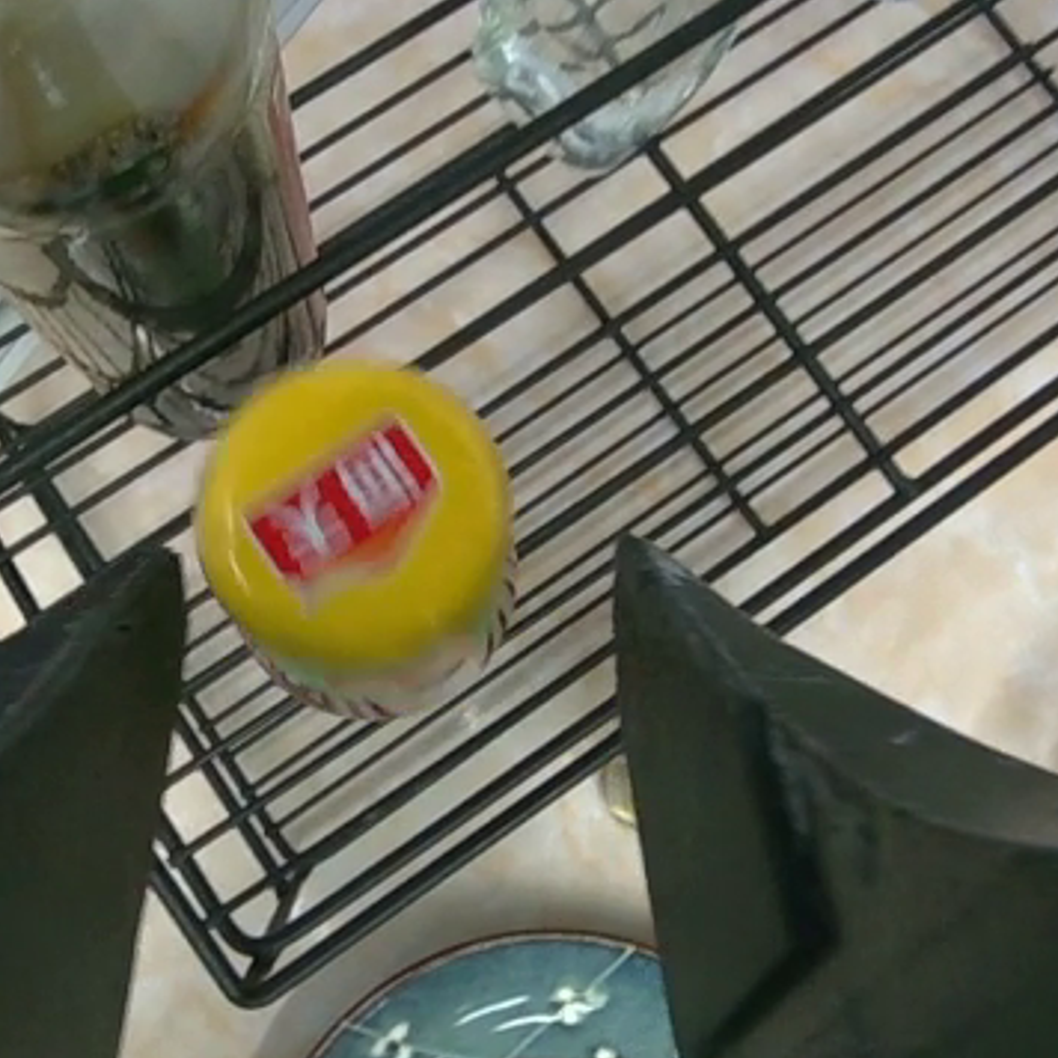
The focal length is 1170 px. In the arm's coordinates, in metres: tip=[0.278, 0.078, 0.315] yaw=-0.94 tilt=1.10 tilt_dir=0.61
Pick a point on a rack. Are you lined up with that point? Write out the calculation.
Rack: pixel (922, 227)
Where the gripper would land if lowered vertically: (393, 570)
Gap right in the picture ≈ 0.225 m
Gap up in the picture ≈ 0.170 m
Picture right, in the arm's axes = (cos(yaw), sin(yaw)) = (cos(-0.94), sin(-0.94)) = (0.590, -0.808)
Picture up, in the arm's axes = (-sin(yaw), cos(yaw)) = (0.808, 0.590)
Move = gap right · picture right + gap up · picture up = 0.225 · (0.590, -0.808) + 0.170 · (0.808, 0.590) = (0.270, -0.082) m
New position = tip + move = (0.278, 0.078) + (0.270, -0.082) = (0.548, -0.004) m
Distance to move = √(0.270² + (-0.082)²) = 0.282 m
Lined up (within 0.02 m)? 0.282 ≥ 0.02, so no
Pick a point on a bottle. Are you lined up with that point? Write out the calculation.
Bottle: pixel (31, 4)
Where the gripper would land if lowered vertically: (393, 570)
Gap right in the picture ≈ -0.045 m
Gap up in the picture ≈ 0.067 m
Picture right, in the arm's axes = (cos(yaw), sin(yaw)) = (cos(-0.94), sin(-0.94)) = (0.590, -0.808)
Picture up, in the arm's axes = (-sin(yaw), cos(yaw)) = (0.808, 0.590)
Move = gap right · picture right + gap up · picture up = -0.045 · (0.590, -0.808) + 0.067 · (0.808, 0.590) = (0.028, 0.076) m
New position = tip + move = (0.278, 0.078) + (0.028, 0.076) = (0.306, 0.154) m
Distance to move = √(0.028² + 0.076²) = 0.081 m
Lined up (within 0.02 m)? 0.081 ≥ 0.02, so no
